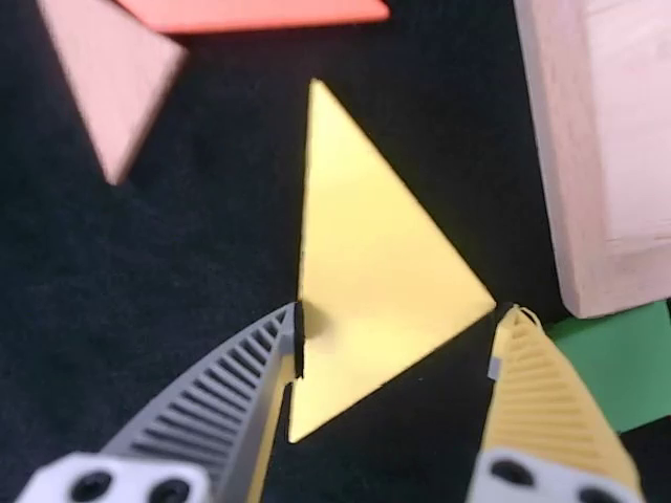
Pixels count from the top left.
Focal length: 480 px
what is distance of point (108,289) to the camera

That's 12.5 cm.

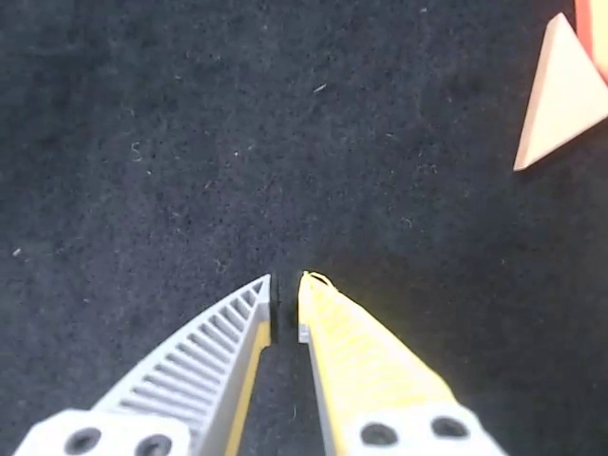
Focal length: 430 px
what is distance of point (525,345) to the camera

That's 13.8 cm.

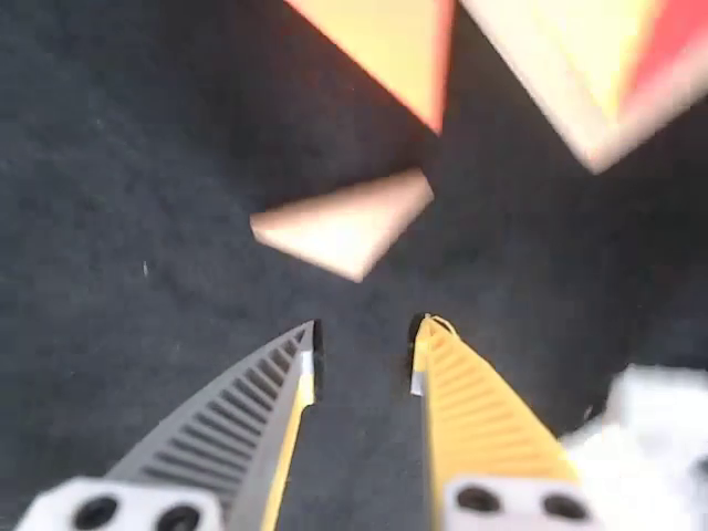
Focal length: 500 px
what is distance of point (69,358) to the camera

That's 15.5 cm.

